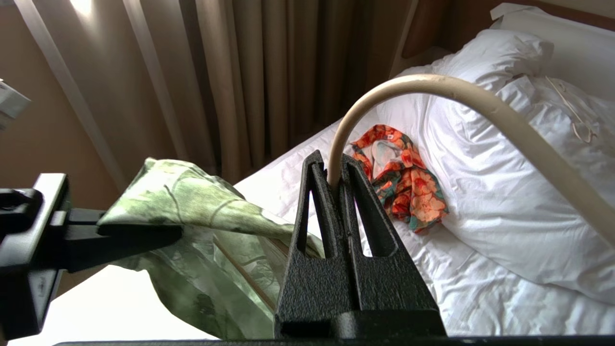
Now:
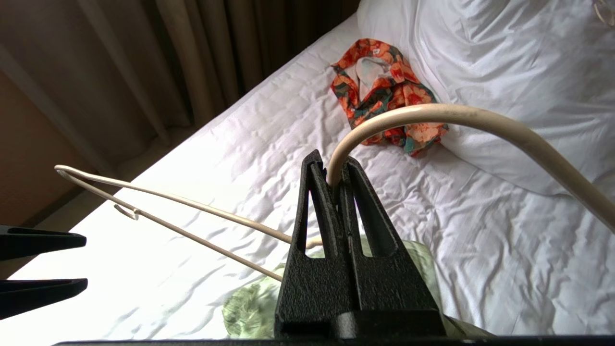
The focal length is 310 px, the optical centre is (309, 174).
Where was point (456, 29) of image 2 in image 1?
[458, 129]
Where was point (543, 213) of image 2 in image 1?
[534, 300]
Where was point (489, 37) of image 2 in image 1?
[485, 140]
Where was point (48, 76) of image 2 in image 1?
[108, 125]
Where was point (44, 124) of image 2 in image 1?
[93, 164]
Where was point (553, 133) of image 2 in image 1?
[540, 227]
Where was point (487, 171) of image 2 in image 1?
[483, 254]
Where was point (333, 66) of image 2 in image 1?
[352, 144]
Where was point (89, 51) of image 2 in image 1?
[145, 107]
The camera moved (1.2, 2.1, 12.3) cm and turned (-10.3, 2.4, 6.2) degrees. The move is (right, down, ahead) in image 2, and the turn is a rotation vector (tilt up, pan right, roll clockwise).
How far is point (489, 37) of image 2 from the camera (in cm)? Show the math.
Same point in image 1: (485, 140)
Lens distortion: small
With the camera's turn undone = (485, 140) rotated by (10.3, -2.4, -6.2) degrees = (467, 65)
Shift in y = 65 - 37 = 28 px
Pixels from centre = 65 - 174 = -109 px
Depth = (focal length × move down - pixels from centre × move ahead) / shift = (310 × 2.1 - (-109) × 12.3) / 28 = (651 - (-1340.7)) / 28 = 1991.7 / 28 = 71.1 cm
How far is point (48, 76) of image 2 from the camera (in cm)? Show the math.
Same point in image 1: (108, 125)
Lens distortion: small
With the camera's turn undone = (108, 125) rotated by (10.3, -2.4, -6.2) degrees = (73, 88)
Shift in x = 73 - 48 = 25 px
Pixels from centre = 73 - 309 = -236 px
Depth = (focal length × move right - pixels from centre × move ahead) / shift = (310 × 1.2 - (-236) × 12.3) / 25 = (372 - (-2902.8)) / 25 = 3274.8 / 25 = 131.0 cm
